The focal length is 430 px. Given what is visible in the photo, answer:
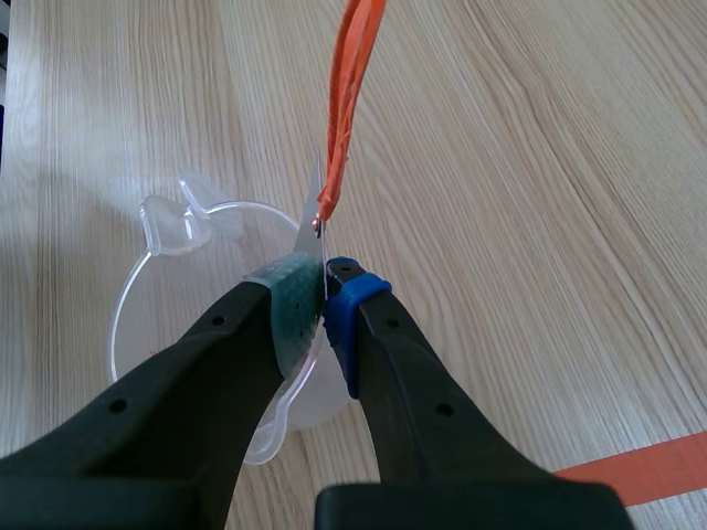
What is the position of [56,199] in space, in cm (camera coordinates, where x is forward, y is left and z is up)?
(32.0, 22.7, 4.8)

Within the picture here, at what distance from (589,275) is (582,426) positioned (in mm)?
76

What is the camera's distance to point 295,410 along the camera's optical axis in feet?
0.76

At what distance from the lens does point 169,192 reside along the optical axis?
30.0 centimetres

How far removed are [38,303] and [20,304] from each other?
0.58 inches

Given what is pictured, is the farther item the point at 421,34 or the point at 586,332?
the point at 421,34

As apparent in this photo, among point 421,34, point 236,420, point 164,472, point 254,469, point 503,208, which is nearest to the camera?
point 164,472

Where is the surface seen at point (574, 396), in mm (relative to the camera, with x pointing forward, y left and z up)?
(207, -104, -65)

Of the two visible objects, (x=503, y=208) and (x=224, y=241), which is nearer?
(x=503, y=208)

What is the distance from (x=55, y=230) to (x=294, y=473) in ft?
0.81

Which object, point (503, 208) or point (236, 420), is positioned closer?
point (236, 420)

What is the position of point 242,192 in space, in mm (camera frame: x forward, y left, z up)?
(288, 79, 47)

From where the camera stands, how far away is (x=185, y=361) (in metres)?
0.07

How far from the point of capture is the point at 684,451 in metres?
0.19

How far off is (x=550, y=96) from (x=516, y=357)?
0.535 feet

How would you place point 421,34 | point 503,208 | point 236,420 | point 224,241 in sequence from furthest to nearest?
1. point 421,34
2. point 224,241
3. point 503,208
4. point 236,420

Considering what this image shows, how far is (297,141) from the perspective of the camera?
0.960 feet

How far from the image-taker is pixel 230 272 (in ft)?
0.88

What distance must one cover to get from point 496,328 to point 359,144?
0.14 m

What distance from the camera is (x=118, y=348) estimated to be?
26.7 cm

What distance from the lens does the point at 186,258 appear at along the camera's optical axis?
0.28m

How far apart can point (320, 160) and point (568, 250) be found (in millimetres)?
156

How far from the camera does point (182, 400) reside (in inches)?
2.71
